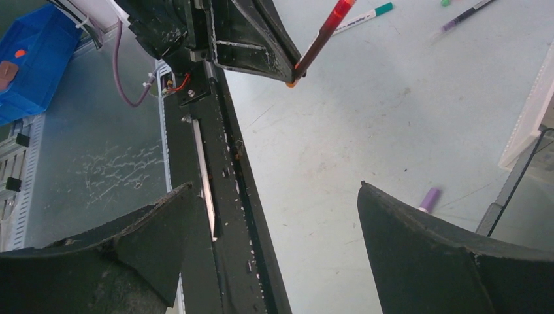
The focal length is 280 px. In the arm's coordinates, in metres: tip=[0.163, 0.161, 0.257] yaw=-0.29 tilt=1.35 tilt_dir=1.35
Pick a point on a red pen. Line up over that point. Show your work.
Red pen: pixel (320, 42)
Spot straight below the gripper: (337, 249)
Offset right in the image ≈ 0.028 m, ignoring height (the point only appears left of the landing spot because of the viewpoint)
Offset up in the image ≈ 0.116 m
Image right, in the arm's axes = (cos(yaw), sin(yaw)) = (cos(-0.29), sin(-0.29)) = (0.958, -0.286)
Image up, in the arm's axes = (-sin(yaw), cos(yaw)) = (0.286, 0.958)
Move = offset right * image right + offset up * image up = 0.028 * (0.958, -0.286) + 0.116 * (0.286, 0.958) = (0.060, 0.103) m
Goal = tip + move = (0.163, 0.161) + (0.060, 0.103) = (0.223, 0.264) m
Distance to move = sqrt(0.060^2 + 0.103^2) = 0.119 m
Lined up before moving (within 0.02 m)? 0.119 >= 0.02, so no
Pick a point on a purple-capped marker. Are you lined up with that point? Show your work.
Purple-capped marker: pixel (430, 201)
Spot straight below the gripper: (337, 249)
Offset right in the image ≈ 0.118 m
Offset up in the image ≈ 0.051 m
Image right, in the arm's axes = (cos(yaw), sin(yaw)) = (cos(-0.29), sin(-0.29)) = (0.958, -0.286)
Image up, in the arm's axes = (-sin(yaw), cos(yaw)) = (0.286, 0.958)
Move = offset right * image right + offset up * image up = 0.118 * (0.958, -0.286) + 0.051 * (0.286, 0.958) = (0.128, 0.015) m
Goal = tip + move = (0.163, 0.161) + (0.128, 0.015) = (0.291, 0.176) m
Distance to move = sqrt(0.128^2 + 0.015^2) = 0.129 m
Lined up (within 0.02 m)? 0.129 >= 0.02, so no
